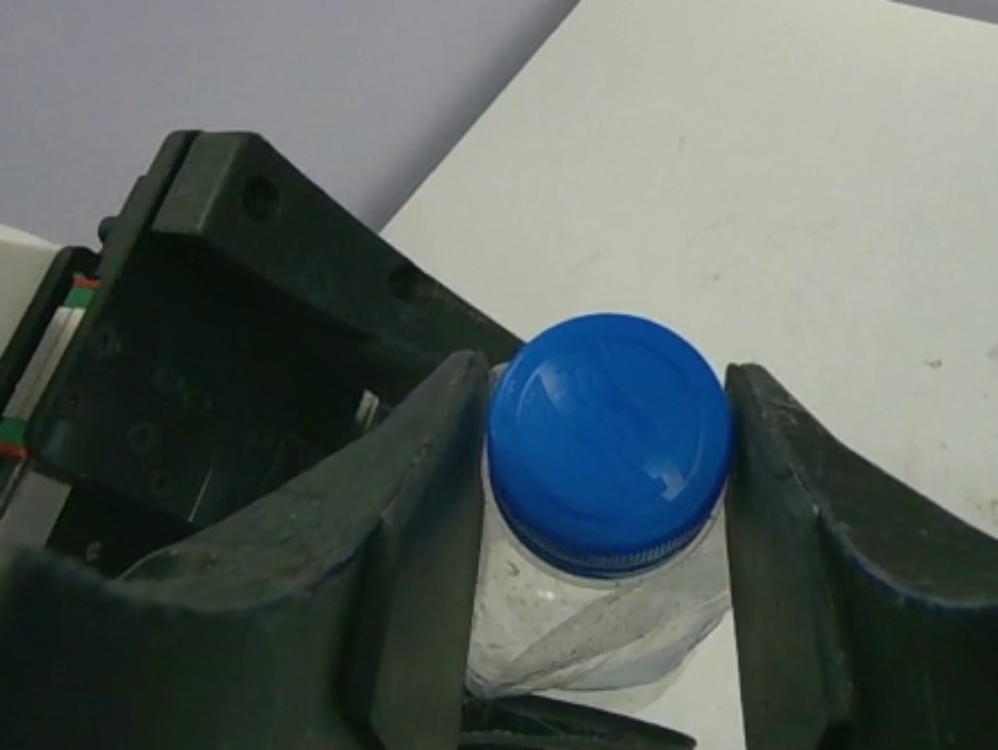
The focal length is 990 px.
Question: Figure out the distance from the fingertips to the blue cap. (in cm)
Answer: 3.3

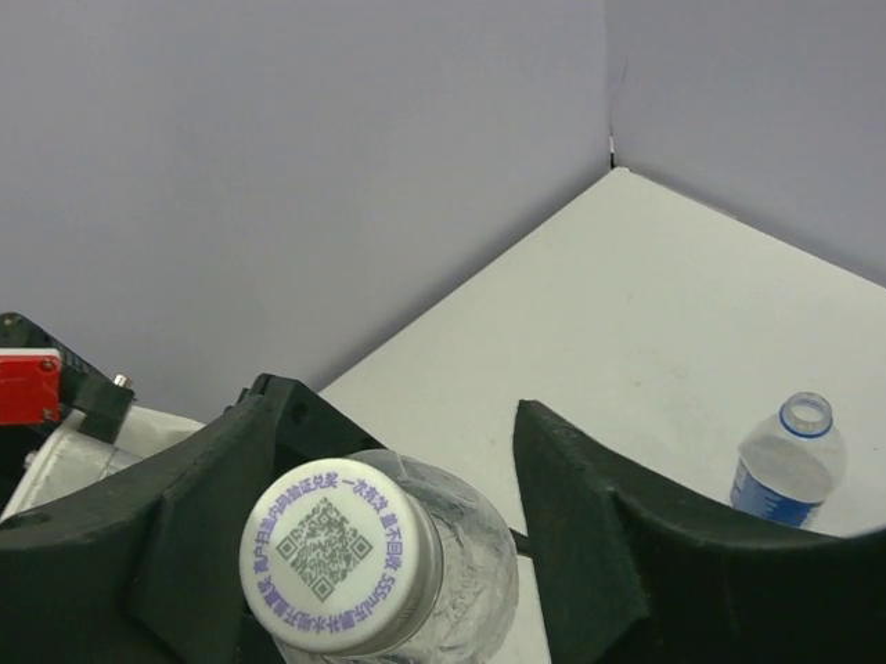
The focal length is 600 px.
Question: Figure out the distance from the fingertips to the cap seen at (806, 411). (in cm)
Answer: 37.5

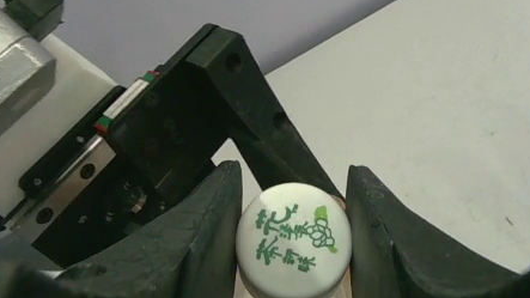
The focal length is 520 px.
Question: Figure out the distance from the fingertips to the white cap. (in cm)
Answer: 3.2

